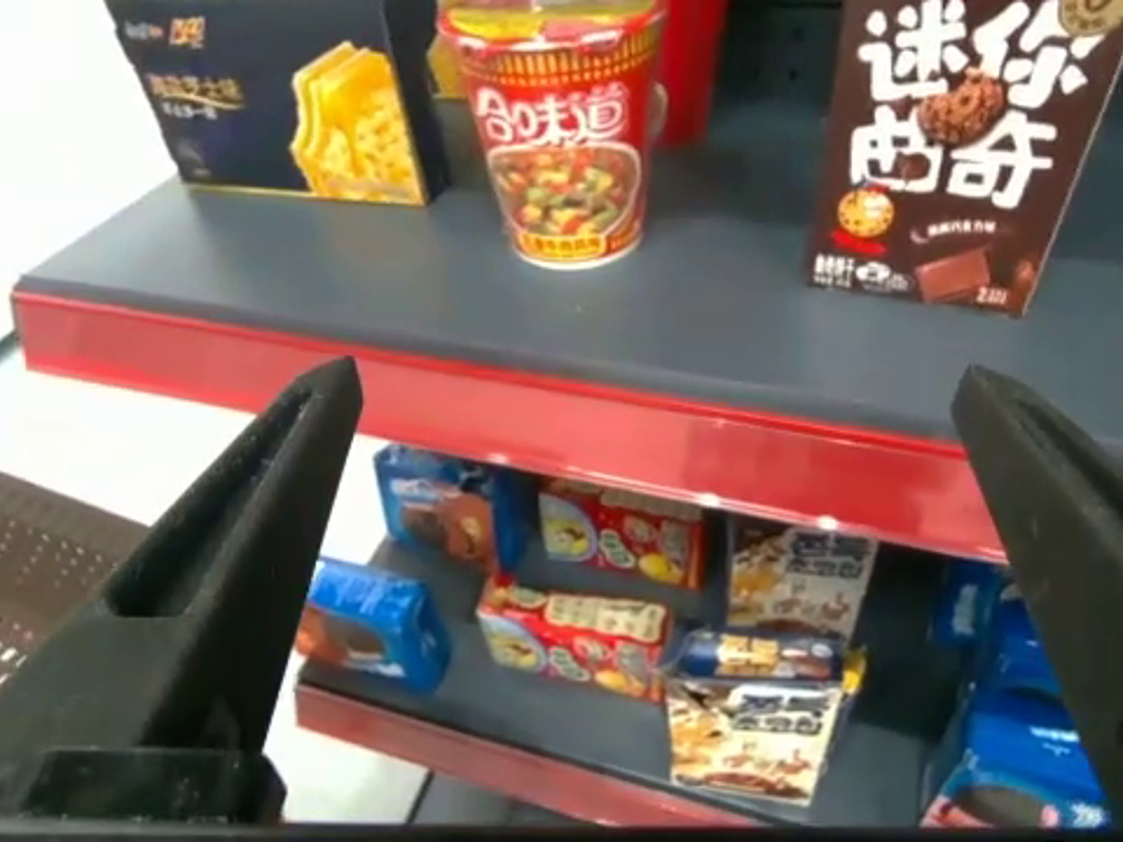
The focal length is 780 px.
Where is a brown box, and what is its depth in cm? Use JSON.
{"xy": [960, 141], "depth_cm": 27.5}
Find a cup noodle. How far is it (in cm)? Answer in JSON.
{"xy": [557, 129], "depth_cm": 30.1}
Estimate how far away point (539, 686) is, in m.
0.605
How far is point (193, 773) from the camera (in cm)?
6.4
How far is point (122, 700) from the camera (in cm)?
6.9
